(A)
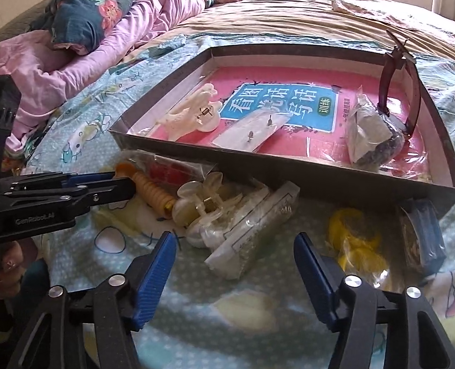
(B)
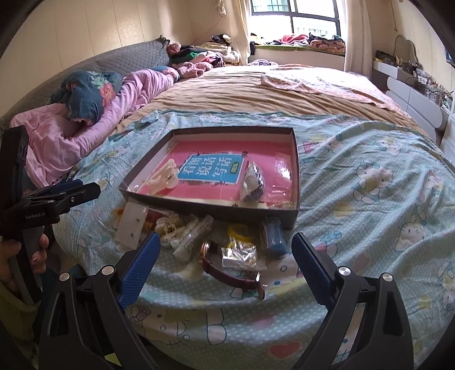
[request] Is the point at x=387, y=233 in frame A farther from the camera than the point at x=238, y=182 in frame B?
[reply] no
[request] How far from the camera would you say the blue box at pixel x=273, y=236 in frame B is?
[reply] approximately 18.4 centimetres
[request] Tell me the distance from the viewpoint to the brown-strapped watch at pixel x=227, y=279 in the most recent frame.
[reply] approximately 16.2 centimetres
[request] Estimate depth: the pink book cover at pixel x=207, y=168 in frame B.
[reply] approximately 33.3 centimetres
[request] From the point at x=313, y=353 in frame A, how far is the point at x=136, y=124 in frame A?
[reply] approximately 26.0 centimetres
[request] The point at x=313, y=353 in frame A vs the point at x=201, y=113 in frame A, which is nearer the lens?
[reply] the point at x=313, y=353 in frame A
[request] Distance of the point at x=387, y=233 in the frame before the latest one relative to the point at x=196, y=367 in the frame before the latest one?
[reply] approximately 13.6 centimetres
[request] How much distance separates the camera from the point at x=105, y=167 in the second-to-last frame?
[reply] approximately 22.9 centimetres
